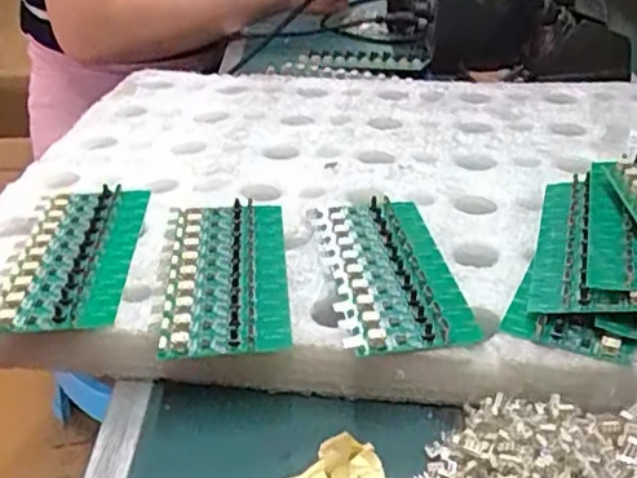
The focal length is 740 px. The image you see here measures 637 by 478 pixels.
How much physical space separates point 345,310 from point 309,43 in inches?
21.34

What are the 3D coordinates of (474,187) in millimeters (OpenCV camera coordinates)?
(104, -34, 490)

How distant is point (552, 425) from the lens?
328 mm

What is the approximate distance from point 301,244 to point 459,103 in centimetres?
24.9

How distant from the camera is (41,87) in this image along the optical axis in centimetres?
102.6

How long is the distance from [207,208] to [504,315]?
0.644ft

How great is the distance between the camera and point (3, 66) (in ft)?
6.385

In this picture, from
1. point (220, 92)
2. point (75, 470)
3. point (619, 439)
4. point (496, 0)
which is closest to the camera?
point (619, 439)

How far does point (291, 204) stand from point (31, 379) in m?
1.123

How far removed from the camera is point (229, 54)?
88.8 cm

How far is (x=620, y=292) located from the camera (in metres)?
0.342

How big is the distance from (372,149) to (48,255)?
23.5cm

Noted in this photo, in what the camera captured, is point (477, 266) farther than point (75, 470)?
No

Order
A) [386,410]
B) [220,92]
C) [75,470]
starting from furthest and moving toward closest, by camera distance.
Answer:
1. [75,470]
2. [220,92]
3. [386,410]

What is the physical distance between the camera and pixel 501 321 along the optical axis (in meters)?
0.366

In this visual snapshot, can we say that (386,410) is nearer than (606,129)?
Yes

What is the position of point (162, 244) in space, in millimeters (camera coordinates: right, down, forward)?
(-89, 3, 429)

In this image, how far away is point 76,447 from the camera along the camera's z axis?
4.522 feet

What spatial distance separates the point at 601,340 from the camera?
34.0 centimetres

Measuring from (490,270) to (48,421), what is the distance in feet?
3.937

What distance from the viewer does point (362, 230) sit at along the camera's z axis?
43.7 centimetres

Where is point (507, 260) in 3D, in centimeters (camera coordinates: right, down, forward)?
(10.6, 1.2, 41.0)

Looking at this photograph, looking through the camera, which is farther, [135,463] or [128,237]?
[128,237]
